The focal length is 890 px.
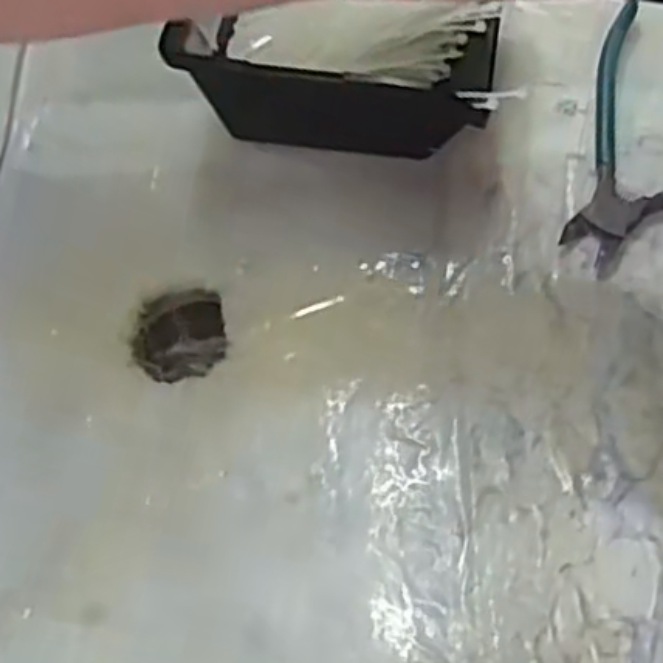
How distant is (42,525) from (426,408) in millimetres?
156

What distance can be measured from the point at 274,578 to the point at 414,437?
7.9 centimetres

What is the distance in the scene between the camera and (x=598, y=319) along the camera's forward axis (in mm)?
384

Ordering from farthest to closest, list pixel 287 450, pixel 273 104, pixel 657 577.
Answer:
pixel 273 104 → pixel 287 450 → pixel 657 577

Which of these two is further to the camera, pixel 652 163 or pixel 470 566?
pixel 652 163

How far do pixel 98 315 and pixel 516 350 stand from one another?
0.181 metres

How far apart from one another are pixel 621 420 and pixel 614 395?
0.011 meters

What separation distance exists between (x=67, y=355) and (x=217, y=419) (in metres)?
0.071

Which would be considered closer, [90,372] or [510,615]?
[510,615]

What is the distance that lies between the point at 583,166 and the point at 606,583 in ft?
0.656

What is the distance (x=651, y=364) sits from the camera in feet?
1.217

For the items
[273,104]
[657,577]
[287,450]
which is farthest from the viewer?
[273,104]

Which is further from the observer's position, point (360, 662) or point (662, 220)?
point (662, 220)

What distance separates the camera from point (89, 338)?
40.9 centimetres

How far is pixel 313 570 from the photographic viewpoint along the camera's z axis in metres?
0.349

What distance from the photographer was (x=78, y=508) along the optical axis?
0.370m

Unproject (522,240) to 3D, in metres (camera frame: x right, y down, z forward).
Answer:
(0.089, -0.042, 0.409)

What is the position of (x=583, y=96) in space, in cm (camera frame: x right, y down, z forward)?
(12.5, -11.6, 43.9)

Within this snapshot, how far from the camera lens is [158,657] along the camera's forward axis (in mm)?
341

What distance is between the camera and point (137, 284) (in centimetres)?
41.9

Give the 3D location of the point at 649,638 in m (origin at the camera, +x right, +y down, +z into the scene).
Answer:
(0.121, 0.118, 0.318)

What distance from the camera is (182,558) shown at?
1.164 ft

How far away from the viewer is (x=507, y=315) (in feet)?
1.288
